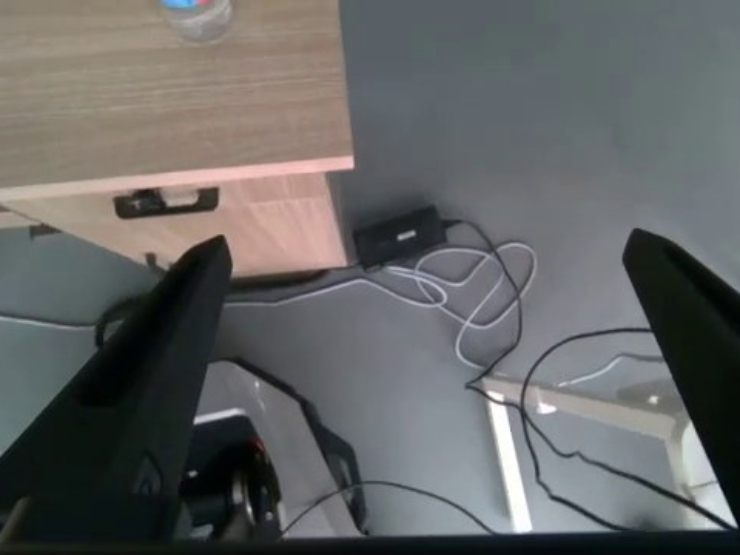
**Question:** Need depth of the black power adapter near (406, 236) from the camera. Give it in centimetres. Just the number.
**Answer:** 120.8

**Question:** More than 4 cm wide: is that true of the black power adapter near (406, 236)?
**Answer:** Yes

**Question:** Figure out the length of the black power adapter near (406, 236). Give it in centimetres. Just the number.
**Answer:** 22.2

